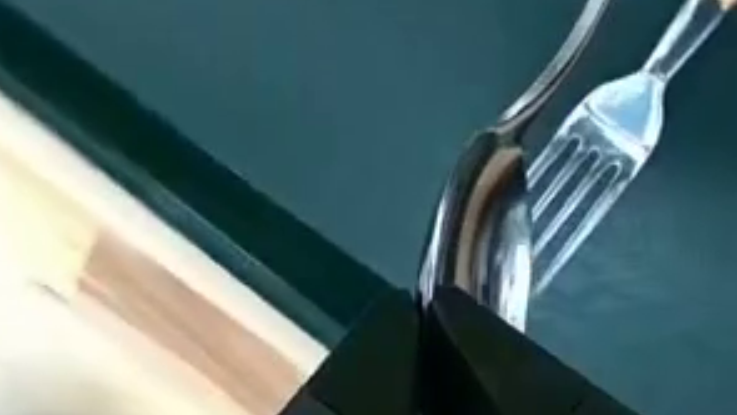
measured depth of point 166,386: 11.8 inches
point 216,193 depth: 10.4 inches
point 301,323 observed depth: 9.8 inches
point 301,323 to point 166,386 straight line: 3.1 inches
